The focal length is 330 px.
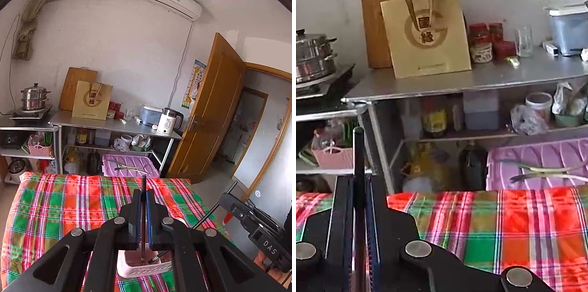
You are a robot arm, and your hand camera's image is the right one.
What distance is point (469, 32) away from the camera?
1.380m

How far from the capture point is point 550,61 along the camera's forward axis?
3.958 feet

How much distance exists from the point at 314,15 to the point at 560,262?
5.074ft

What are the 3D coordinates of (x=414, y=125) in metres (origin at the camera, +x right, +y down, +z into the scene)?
(-0.127, -0.097, 1.513)

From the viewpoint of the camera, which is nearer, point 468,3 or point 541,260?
point 541,260

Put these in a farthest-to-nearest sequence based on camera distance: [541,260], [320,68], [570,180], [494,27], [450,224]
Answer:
[494,27] > [320,68] > [570,180] > [450,224] > [541,260]

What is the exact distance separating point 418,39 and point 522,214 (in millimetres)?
897

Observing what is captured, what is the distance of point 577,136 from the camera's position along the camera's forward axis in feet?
4.736

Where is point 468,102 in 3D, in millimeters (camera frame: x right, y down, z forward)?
(122, -193, 1449)

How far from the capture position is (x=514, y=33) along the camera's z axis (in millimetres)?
1415

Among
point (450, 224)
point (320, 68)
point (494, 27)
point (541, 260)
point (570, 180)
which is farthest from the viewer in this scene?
point (494, 27)

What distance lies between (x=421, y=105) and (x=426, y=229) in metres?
1.016

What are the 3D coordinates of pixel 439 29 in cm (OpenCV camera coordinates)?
(0.3, -43.9, 119.1)

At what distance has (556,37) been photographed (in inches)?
49.61

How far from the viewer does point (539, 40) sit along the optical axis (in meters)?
1.416

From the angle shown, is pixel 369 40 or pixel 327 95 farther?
pixel 369 40

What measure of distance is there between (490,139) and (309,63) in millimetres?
900

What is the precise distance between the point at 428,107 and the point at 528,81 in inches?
22.03

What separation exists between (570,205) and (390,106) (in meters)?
1.010

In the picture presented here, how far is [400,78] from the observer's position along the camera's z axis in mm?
1285

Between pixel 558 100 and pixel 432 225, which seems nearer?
pixel 432 225

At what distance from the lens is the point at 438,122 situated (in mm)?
1501

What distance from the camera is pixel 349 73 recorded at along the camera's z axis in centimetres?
139.5
